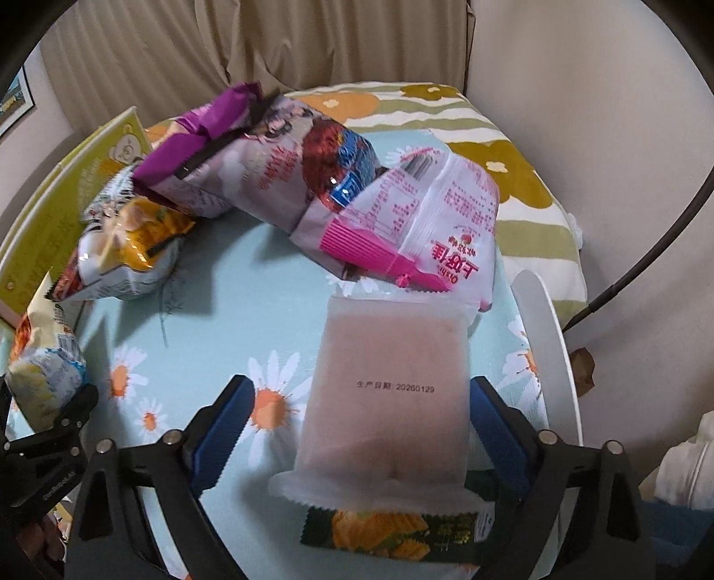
Give the depth of the spot at column 424, row 90 relative to the camera. (Unit: centimetres) Digits only.
Answer:
74.8
For this photo, is the spot at column 515, row 299 or the spot at column 334, row 452 closer to the camera?
Answer:
spot at column 334, row 452
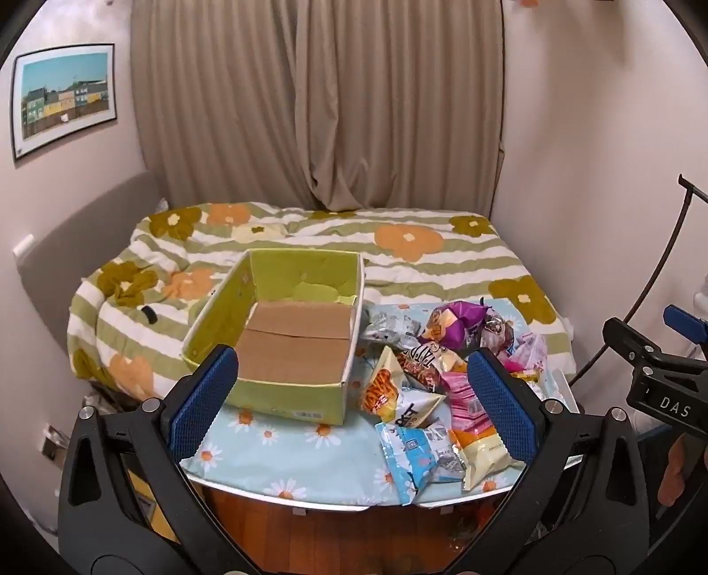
Give the depth of the spot at column 247, row 189 relative to the camera. (Unit: centimetres) Digits only.
Answer:
140.4
For this photo, is the spot at column 220, row 56 or the spot at column 517, row 422 closer to the camera?
Answer:
spot at column 517, row 422
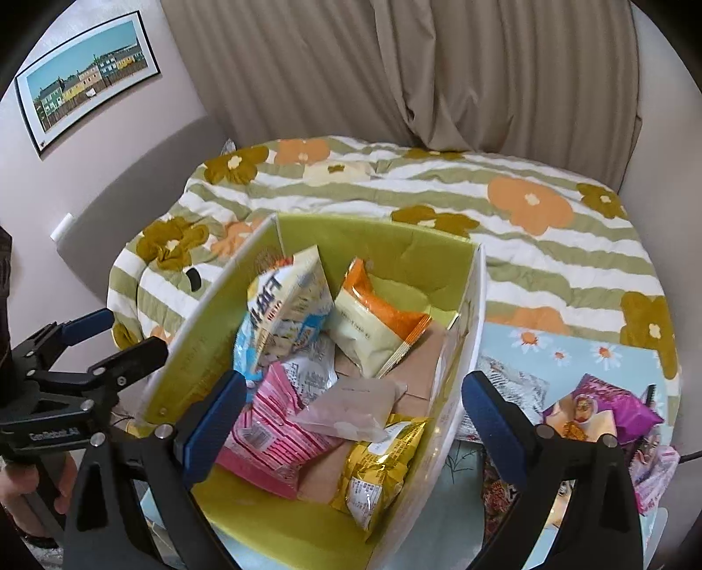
Give the depth of the spot at column 382, row 256 relative to the camera. (Unit: centimetres) Digits only.
Answer:
29.1
For this photo, is the spot at column 525, row 217 or the spot at column 363, row 126 closer to the camera?
Answer:
spot at column 525, row 217
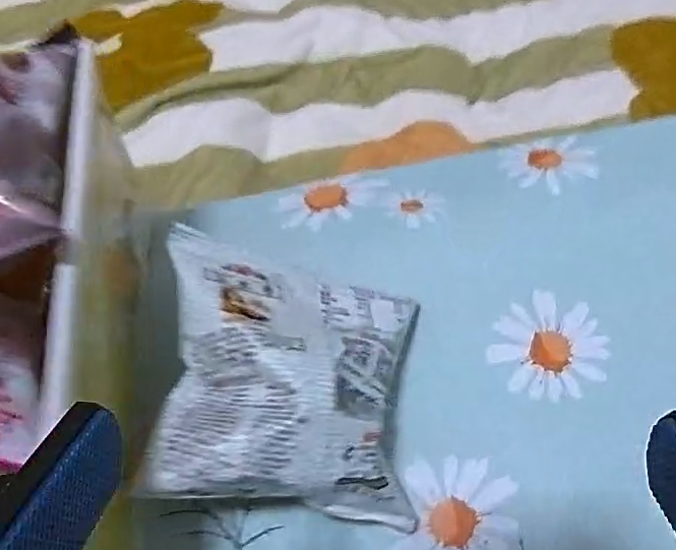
Give the depth of the spot at column 616, row 364 relative to the camera. (Unit: centimetres) Digits only.
Answer:
30.9
For this photo, is the spot at column 232, row 430 or the spot at column 382, row 155 closer to the camera?
Answer:
spot at column 232, row 430
